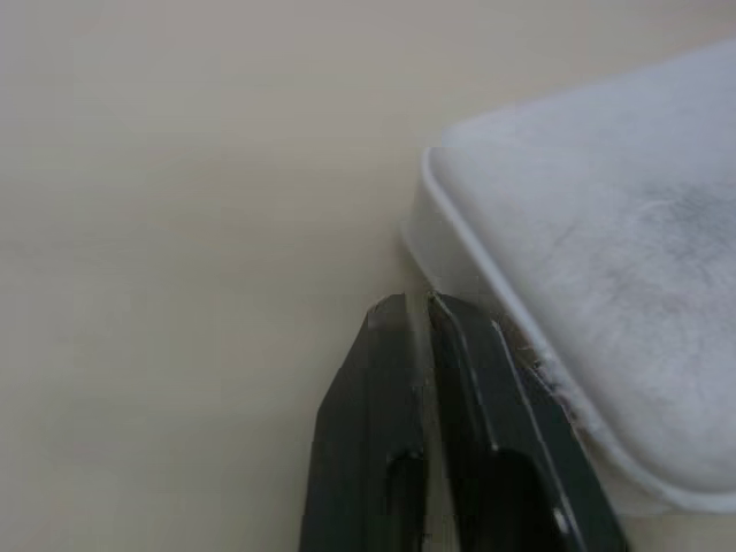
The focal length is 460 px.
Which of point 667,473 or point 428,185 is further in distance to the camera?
point 428,185

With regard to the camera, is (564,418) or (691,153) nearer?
(564,418)

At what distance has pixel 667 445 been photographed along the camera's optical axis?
64 mm

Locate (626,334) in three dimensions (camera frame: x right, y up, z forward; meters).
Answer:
(0.041, -0.009, 0.070)

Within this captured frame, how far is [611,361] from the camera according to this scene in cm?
6.9

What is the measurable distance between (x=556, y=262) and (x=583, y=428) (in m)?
0.03

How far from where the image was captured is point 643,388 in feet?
0.22

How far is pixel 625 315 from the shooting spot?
7.2 centimetres

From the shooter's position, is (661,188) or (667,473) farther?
(661,188)

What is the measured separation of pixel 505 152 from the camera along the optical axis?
0.09 metres

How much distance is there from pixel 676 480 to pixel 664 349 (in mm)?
19

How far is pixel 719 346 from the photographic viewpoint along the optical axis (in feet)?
0.23

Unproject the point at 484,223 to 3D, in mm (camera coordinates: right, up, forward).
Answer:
(22, 10, 84)

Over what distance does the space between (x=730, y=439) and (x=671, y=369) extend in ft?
0.04

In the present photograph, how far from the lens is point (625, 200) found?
0.09 m

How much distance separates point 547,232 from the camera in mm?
81

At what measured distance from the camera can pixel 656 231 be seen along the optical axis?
8.3 cm

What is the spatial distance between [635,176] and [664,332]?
0.04 m

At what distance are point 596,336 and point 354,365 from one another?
38 mm

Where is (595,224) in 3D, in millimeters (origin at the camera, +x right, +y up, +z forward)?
(42, 10, 83)

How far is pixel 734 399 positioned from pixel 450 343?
4.2cm
